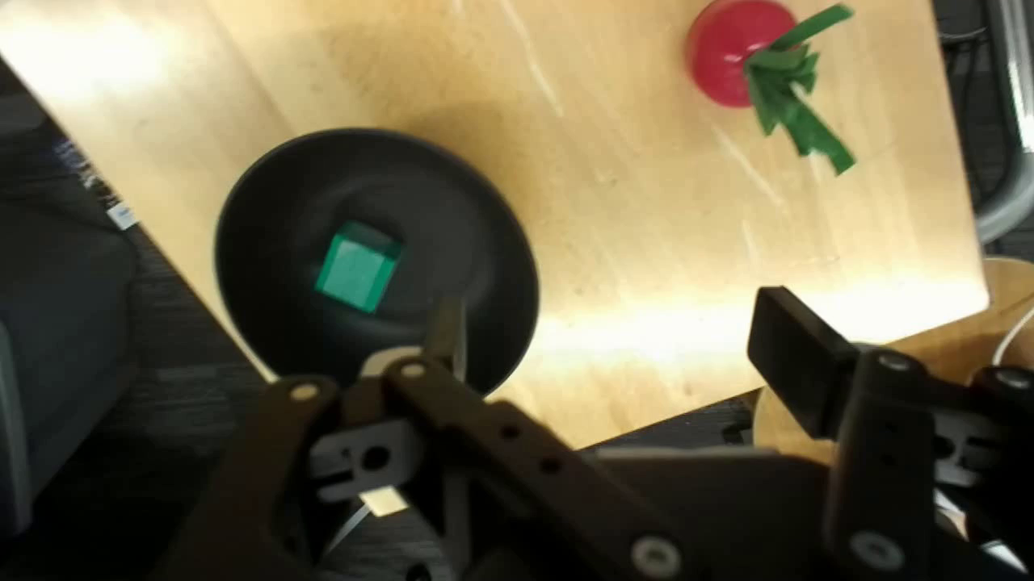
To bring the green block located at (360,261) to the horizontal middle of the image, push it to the right.
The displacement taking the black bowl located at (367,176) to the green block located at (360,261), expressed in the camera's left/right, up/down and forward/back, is 0.005 m to the left, 0.049 m down and 0.003 m forward.
